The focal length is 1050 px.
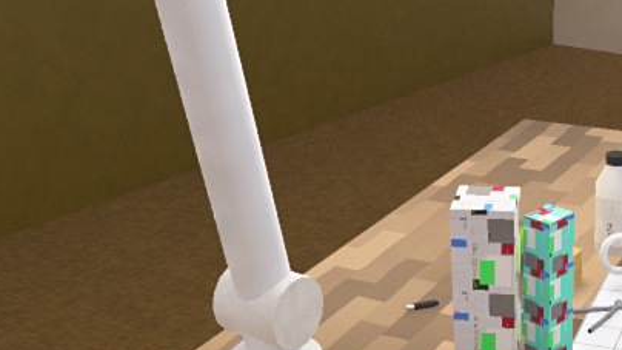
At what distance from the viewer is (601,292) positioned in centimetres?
133.0

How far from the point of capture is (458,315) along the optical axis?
3.725 feet

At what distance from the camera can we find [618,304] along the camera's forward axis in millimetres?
1280

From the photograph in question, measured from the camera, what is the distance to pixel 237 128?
104.5cm

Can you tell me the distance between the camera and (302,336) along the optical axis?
1.16 metres

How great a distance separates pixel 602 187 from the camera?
4.615 feet

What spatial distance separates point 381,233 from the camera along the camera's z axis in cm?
157.2
